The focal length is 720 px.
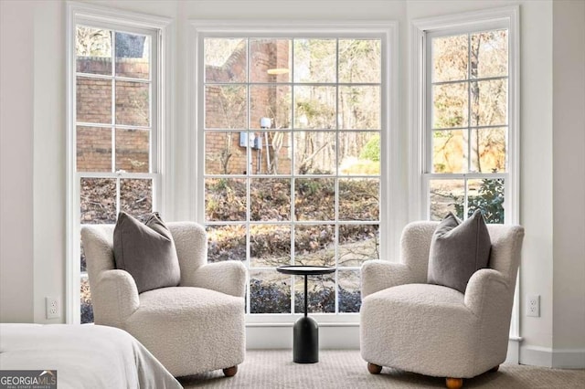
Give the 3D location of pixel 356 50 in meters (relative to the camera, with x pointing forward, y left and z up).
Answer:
(5.33, -0.48, 1.07)

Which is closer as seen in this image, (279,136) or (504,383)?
(504,383)

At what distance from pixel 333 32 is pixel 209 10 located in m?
0.92

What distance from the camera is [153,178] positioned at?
5.14 meters

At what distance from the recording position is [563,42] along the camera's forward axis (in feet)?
15.0

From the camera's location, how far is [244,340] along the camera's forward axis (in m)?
4.41

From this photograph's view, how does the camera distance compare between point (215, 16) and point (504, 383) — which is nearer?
point (504, 383)

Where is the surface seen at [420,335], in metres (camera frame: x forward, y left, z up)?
(4.15, -0.74, -0.82)

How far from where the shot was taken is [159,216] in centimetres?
479

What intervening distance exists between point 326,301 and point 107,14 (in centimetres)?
256

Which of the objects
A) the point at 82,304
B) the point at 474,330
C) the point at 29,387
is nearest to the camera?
the point at 29,387

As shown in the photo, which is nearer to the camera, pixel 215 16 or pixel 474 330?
pixel 474 330

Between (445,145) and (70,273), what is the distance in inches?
108

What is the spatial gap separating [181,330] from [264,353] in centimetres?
111

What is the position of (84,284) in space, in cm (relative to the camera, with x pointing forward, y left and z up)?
(487, 141, -61)

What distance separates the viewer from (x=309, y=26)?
17.2 feet

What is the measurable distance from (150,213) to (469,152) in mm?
2289

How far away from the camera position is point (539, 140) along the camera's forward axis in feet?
15.3

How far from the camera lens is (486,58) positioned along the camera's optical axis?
5.04m

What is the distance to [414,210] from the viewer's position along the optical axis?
5.20m

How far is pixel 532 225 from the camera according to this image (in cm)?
469

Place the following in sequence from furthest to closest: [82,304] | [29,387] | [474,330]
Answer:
[82,304] > [474,330] > [29,387]

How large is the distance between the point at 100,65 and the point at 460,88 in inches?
100
